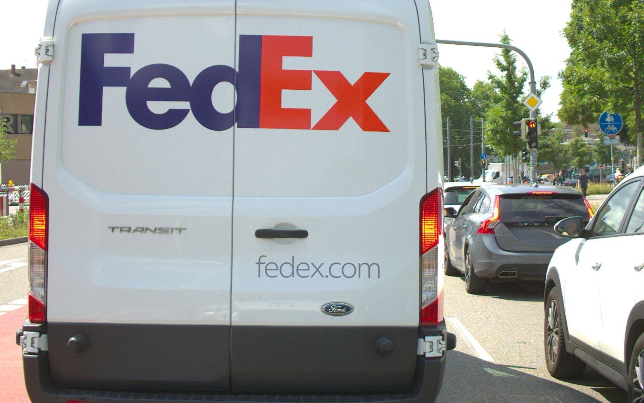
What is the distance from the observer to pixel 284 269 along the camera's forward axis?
5.17 metres

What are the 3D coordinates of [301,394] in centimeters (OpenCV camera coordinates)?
(-8, 87, 511)

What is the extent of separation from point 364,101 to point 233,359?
4.24ft

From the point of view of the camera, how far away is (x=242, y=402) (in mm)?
5067

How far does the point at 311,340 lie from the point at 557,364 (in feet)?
14.3

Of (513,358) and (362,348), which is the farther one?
(513,358)

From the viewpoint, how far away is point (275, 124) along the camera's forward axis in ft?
17.1

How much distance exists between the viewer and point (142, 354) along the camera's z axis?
5.22 m

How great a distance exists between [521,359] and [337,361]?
516cm

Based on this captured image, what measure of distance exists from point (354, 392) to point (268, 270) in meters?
0.66

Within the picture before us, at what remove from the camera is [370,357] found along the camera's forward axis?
16.8ft

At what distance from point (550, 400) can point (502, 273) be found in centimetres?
644

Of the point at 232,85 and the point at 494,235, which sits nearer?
the point at 232,85

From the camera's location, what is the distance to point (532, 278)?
14443 mm

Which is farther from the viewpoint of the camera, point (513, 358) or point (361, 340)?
point (513, 358)

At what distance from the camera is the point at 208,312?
5129 mm

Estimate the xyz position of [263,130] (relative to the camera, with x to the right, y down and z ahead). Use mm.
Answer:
(-254, -298, 5186)

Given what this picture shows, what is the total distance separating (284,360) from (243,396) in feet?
0.80

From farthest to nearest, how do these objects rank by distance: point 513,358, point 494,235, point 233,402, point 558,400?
point 494,235
point 513,358
point 558,400
point 233,402

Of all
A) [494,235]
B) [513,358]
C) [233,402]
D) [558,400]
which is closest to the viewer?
[233,402]

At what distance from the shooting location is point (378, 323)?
5152 mm

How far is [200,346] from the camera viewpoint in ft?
16.8

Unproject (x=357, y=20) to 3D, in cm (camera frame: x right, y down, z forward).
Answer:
(17, -79, 521)
